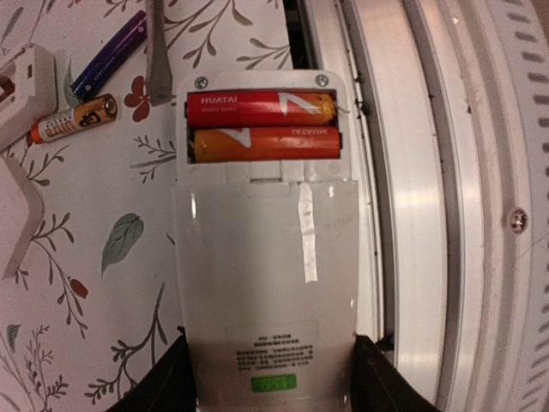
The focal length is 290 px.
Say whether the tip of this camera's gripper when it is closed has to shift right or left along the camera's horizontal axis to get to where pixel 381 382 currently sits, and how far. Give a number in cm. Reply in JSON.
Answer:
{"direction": "right", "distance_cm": 2.8}

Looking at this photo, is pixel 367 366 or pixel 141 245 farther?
pixel 141 245

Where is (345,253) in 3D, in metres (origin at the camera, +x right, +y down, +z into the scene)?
(0.021, 0.015, 0.083)

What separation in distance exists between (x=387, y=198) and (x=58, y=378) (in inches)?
7.19

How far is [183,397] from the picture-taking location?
7.4 cm

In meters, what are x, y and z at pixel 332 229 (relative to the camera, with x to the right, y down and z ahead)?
(0.017, 0.008, 0.082)

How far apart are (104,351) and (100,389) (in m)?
0.026

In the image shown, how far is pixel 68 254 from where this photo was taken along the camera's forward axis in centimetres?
10.5

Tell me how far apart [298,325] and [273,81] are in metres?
0.073

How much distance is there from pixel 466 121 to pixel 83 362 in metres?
0.199

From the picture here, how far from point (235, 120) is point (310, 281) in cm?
5.1

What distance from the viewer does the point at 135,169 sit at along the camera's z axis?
0.102 metres

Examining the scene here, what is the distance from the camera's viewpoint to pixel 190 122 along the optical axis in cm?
8.0

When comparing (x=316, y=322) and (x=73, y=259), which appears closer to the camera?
(x=316, y=322)

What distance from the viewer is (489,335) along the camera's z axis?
0.312 feet

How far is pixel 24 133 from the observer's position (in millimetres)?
98

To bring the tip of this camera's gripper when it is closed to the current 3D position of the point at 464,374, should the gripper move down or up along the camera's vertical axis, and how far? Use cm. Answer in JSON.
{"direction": "down", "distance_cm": 2.6}

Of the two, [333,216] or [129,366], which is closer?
[333,216]

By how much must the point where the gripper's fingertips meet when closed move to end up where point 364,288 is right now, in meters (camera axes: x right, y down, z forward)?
(0.033, -0.021, 0.005)

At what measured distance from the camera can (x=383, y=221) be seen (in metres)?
0.098

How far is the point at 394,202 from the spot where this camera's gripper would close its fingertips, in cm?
6.7

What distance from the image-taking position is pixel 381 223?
99 millimetres

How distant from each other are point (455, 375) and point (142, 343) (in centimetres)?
13.7

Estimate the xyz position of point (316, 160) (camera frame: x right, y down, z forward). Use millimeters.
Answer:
(13, -12, 83)

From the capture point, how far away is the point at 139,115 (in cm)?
10.1
